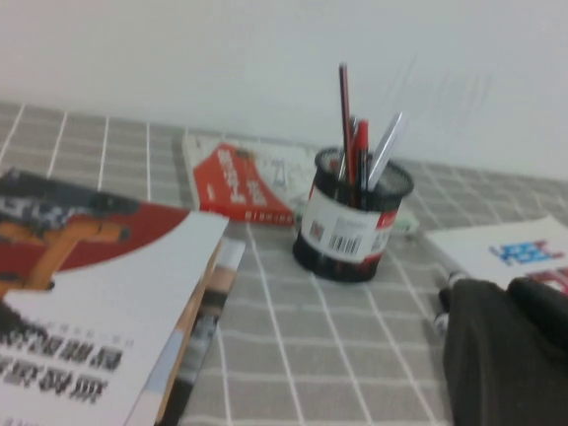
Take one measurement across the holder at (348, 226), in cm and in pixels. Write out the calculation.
Actual size: about 7.6 cm
Edges: (307, 207), (390, 228)
Apparent size = sqrt((390 - 307)^2 + (228 - 207)^2) = 86 px
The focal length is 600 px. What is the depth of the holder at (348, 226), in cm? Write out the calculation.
Depth = focal length * actual size / apparent size = 600 * 7.6 / 86 = 53.0 cm
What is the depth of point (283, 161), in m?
0.727
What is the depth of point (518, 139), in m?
0.870
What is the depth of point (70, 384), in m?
0.356
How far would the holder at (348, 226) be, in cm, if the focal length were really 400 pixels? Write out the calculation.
Depth = focal length * actual size / apparent size = 400 * 7.6 / 86 = 35.3 cm
